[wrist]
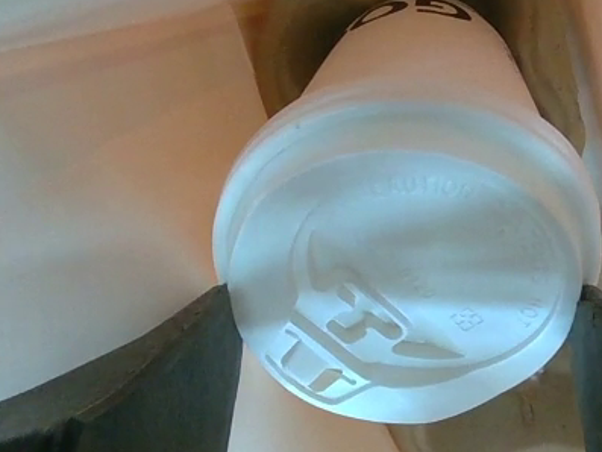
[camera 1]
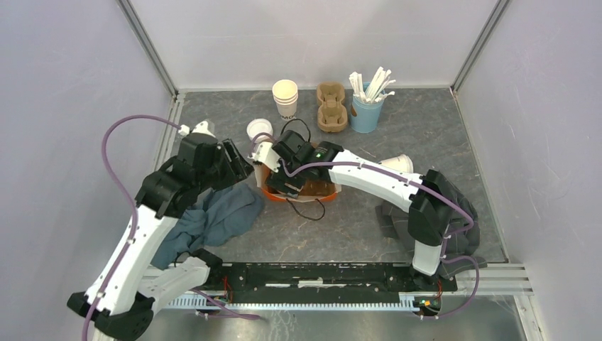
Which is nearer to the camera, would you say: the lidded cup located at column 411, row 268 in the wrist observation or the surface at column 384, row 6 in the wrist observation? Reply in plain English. Looks like the lidded cup located at column 411, row 268 in the wrist observation.
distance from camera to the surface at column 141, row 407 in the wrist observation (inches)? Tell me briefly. Maybe 3.7 inches.
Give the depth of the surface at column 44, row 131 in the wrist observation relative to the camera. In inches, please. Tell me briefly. Approximately 10.5 inches.
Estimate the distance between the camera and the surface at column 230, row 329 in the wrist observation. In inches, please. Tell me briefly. The depth is 5.3 inches.
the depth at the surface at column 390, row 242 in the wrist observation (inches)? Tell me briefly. Its depth is about 5.1 inches.
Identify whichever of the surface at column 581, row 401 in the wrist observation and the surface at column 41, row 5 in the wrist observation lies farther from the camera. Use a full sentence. My answer is the surface at column 41, row 5 in the wrist observation.
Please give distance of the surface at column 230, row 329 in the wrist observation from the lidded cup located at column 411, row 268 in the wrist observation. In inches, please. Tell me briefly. I'd say 1.5 inches.
